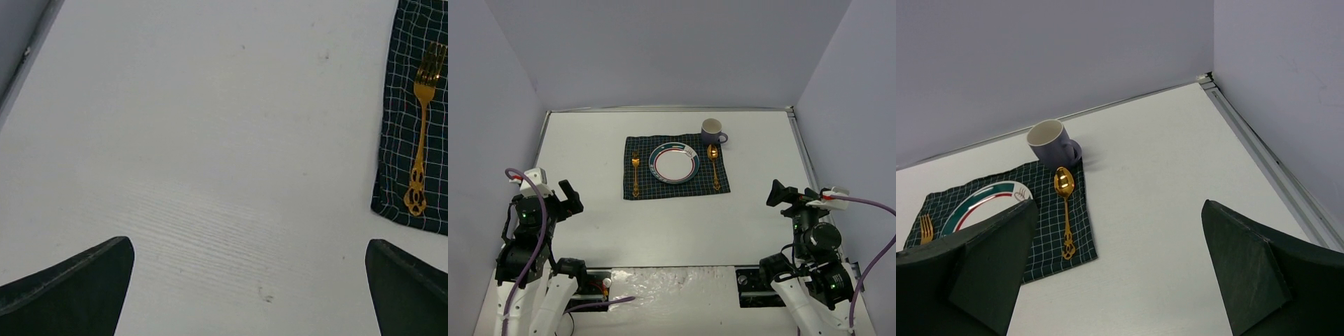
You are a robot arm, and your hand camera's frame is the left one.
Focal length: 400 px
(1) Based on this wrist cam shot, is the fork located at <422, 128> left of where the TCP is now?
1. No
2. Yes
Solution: 1. No
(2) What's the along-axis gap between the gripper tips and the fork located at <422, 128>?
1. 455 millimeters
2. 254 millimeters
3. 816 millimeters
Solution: 2. 254 millimeters
